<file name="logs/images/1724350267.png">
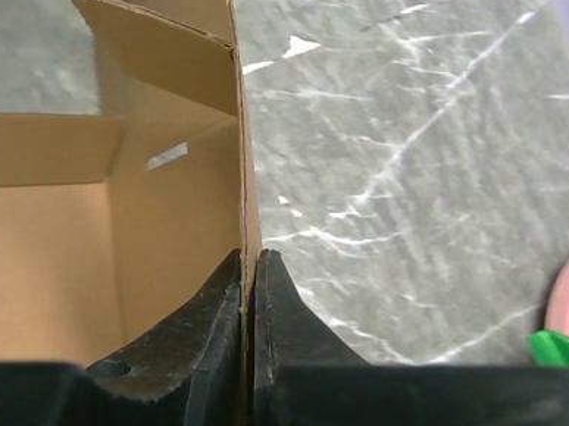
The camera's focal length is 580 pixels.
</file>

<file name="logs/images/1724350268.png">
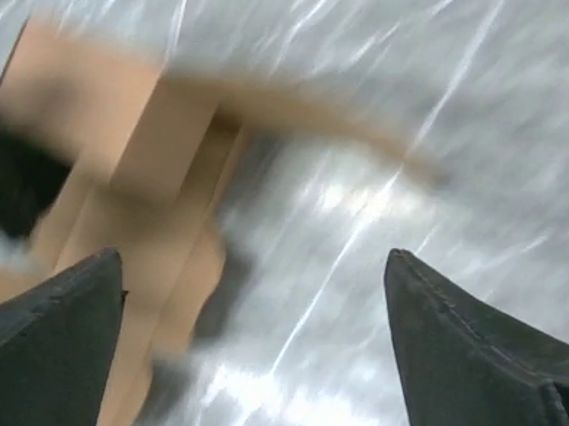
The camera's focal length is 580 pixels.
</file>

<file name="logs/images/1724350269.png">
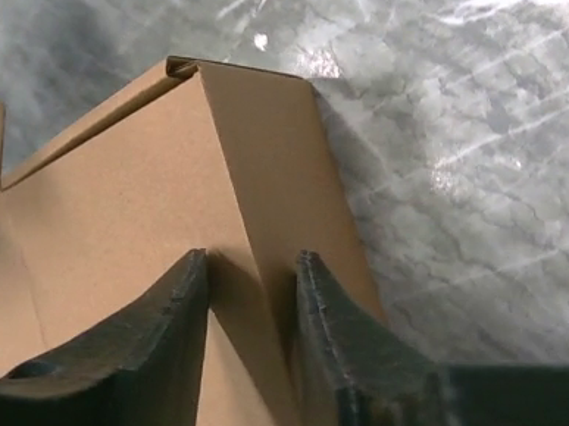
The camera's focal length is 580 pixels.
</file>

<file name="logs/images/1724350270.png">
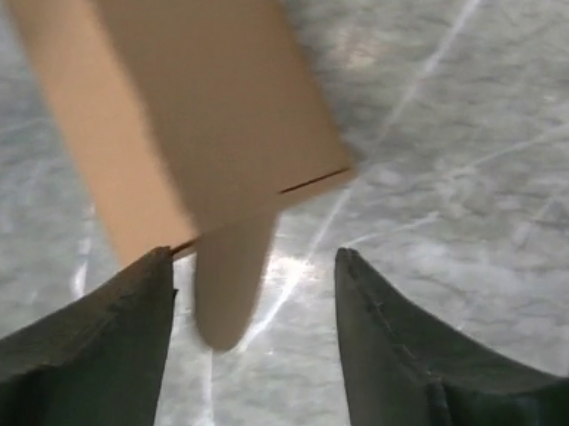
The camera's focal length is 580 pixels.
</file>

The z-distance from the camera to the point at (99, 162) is 18.7 cm.
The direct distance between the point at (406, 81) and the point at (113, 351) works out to 19.7 cm.
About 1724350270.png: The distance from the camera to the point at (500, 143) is 24.7 cm.
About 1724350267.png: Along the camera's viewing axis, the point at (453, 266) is 36.7 cm out.
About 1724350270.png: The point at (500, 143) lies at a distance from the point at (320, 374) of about 13.7 cm.
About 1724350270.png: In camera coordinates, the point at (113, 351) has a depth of 9.4 cm.
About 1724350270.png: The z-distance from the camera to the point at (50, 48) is 18.6 cm.
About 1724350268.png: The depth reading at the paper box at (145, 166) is 28.3 cm.
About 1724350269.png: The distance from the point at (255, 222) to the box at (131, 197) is 4.0 cm.
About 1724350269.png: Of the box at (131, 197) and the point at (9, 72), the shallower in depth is the box at (131, 197).
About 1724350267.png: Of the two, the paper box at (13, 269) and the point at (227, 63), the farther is the paper box at (13, 269).
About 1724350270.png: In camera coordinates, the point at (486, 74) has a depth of 24.5 cm.
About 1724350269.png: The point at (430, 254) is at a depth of 17.6 cm.
